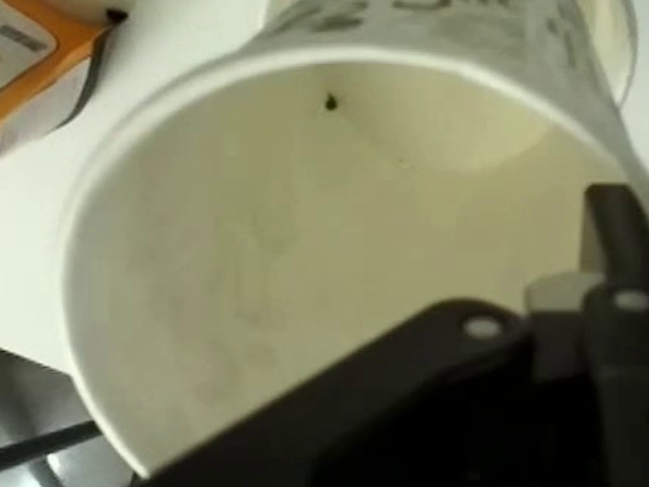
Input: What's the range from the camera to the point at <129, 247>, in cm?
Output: 17 centimetres
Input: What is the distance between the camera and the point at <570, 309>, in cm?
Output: 13 centimetres
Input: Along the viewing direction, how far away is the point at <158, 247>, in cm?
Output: 18 centimetres
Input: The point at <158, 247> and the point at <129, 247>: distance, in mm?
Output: 10 millimetres
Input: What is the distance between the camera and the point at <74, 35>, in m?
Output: 0.36 metres
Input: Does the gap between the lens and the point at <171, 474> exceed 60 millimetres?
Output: yes
